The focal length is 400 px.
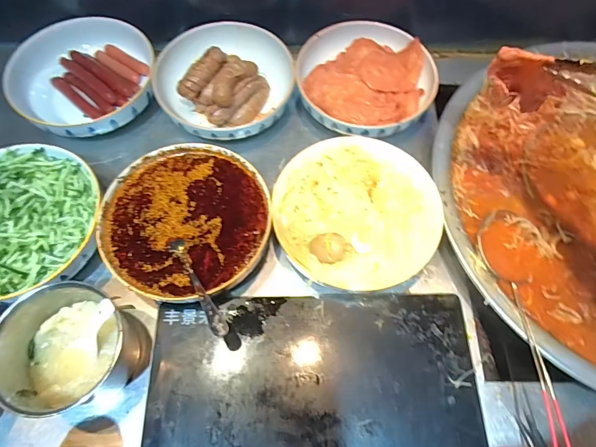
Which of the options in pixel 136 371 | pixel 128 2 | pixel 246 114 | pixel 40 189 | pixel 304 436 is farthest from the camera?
pixel 128 2

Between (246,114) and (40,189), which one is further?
(246,114)

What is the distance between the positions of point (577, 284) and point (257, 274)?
0.42 meters

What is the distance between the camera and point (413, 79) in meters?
0.69

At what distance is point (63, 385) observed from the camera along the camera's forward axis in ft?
1.59

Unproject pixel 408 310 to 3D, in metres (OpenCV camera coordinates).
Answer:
(0.144, 0.113, 0.528)

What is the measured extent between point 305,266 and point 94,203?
30.2 cm

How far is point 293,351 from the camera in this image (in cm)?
50.5

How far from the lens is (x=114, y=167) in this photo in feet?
2.23

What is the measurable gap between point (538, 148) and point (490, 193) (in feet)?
0.40

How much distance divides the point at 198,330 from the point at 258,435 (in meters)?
0.14

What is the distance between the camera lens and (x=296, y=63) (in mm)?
667

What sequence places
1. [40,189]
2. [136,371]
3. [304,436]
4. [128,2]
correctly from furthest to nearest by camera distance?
[128,2]
[40,189]
[136,371]
[304,436]

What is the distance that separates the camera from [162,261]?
0.53m

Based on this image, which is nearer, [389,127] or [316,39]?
[389,127]

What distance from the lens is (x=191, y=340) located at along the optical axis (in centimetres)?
51.1

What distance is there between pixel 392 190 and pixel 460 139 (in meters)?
0.15

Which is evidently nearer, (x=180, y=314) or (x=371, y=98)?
(x=180, y=314)

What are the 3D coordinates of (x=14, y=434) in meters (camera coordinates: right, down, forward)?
(-0.342, 0.254, 0.487)

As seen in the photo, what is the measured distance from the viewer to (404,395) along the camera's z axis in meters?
0.48

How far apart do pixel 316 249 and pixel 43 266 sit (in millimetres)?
360

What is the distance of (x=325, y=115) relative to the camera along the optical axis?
0.62m

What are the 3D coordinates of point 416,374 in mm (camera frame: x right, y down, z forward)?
(145, 185, 494)
